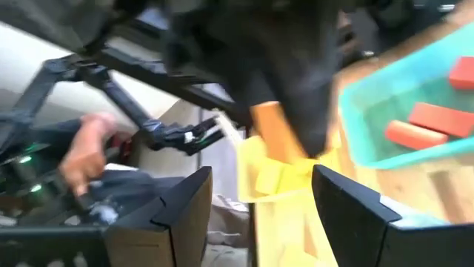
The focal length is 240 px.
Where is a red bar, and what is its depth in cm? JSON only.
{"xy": [448, 121], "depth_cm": 29.5}
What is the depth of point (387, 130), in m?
0.34
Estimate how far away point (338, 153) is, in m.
0.41
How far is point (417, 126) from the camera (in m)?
0.32
